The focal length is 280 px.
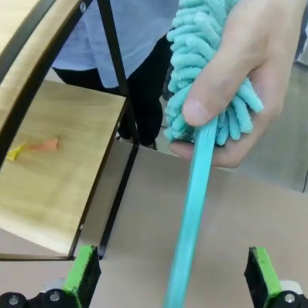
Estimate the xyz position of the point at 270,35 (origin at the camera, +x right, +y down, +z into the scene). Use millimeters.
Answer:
(72, -74, 152)

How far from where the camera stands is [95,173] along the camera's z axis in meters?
0.306

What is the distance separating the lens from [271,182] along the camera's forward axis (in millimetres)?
1299

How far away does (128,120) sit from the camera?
0.403 meters

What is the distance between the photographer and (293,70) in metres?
1.535

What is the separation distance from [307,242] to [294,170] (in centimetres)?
100.8

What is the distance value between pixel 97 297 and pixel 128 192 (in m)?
0.185

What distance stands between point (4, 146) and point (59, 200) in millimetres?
175

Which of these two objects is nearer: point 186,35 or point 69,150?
point 186,35

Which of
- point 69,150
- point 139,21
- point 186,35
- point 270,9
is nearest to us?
point 270,9

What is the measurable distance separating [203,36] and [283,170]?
52.04 inches

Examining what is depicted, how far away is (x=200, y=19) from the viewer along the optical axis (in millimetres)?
166

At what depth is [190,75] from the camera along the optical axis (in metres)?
0.167

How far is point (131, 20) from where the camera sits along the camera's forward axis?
1.365 feet

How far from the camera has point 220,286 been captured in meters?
0.407

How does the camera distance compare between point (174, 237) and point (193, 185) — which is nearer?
point (193, 185)

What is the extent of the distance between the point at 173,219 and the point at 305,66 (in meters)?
1.590

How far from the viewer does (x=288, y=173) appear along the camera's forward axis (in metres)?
1.312

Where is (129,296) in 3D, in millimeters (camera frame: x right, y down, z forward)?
(-39, 228, 406)

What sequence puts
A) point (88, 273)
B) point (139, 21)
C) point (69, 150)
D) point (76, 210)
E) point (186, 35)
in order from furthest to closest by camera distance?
point (139, 21) > point (69, 150) > point (76, 210) > point (186, 35) > point (88, 273)

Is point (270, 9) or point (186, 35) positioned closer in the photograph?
point (270, 9)

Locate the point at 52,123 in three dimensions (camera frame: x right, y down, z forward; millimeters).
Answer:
(-126, -39, 330)

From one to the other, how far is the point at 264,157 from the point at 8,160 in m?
1.269
